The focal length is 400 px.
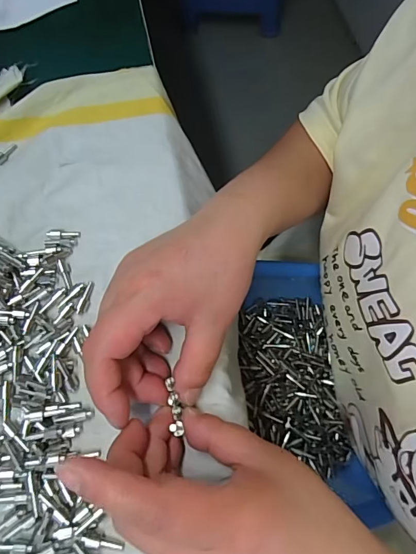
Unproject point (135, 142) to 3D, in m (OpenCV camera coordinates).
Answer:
(-0.058, -0.109, 0.308)

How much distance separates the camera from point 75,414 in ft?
0.82

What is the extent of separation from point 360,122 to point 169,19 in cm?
141.4

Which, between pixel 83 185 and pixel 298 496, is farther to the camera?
pixel 83 185

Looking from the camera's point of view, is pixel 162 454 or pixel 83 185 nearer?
pixel 162 454

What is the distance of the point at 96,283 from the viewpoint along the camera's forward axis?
0.903ft

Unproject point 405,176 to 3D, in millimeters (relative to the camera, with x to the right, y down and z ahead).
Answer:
(112, -59, 227)

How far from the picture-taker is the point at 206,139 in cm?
192.6

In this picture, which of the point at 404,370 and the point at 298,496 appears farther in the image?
the point at 404,370

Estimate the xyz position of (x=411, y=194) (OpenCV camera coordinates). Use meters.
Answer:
(0.114, -0.048, 0.225)

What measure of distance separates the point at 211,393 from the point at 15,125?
0.25m

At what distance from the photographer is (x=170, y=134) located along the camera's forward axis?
12.39 inches

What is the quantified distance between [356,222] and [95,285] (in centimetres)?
18.0

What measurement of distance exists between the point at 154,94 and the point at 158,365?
219mm

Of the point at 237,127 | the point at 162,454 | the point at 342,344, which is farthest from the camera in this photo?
the point at 237,127

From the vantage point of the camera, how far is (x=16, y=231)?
286 mm

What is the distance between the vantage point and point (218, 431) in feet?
0.76

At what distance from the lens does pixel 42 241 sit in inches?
11.13

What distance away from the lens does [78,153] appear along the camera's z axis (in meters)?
0.30

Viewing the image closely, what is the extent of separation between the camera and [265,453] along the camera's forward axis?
21.9 cm

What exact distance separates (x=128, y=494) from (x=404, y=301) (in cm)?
16.8

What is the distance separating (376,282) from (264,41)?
1.57m

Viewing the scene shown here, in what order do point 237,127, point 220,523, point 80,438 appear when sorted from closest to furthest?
point 220,523
point 80,438
point 237,127
